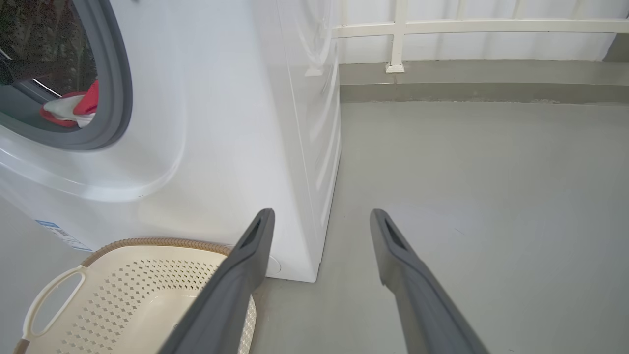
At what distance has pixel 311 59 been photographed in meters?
0.289

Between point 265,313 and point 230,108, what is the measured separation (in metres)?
0.352

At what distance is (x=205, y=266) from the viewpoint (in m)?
0.388

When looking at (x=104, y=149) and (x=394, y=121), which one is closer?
(x=104, y=149)

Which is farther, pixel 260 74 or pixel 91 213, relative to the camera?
pixel 91 213

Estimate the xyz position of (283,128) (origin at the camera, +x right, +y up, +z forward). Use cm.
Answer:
(-2.5, 4.1, 21.1)

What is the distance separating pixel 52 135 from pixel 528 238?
773 mm

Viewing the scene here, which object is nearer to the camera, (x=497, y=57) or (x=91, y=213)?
(x=91, y=213)

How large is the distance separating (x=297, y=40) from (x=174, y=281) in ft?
1.480

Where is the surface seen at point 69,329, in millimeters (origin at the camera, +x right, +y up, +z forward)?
(-351, -224, 328)

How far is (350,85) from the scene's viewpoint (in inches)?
32.20

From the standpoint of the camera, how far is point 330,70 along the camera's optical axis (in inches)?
16.90

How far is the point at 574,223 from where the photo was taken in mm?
437

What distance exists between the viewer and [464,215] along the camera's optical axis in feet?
1.587

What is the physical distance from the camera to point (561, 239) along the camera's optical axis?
42.0 centimetres

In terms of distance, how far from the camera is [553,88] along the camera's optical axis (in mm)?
697

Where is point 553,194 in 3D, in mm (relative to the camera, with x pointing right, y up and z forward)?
(508, -41, 487)

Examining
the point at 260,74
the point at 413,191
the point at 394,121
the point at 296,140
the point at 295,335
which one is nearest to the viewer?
the point at 260,74

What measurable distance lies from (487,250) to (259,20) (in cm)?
50.4

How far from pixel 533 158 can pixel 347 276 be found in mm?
540

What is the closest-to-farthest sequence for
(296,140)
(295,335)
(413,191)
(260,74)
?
(260,74) → (296,140) → (295,335) → (413,191)

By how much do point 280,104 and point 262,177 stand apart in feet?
0.262

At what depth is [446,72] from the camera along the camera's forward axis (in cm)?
80.9
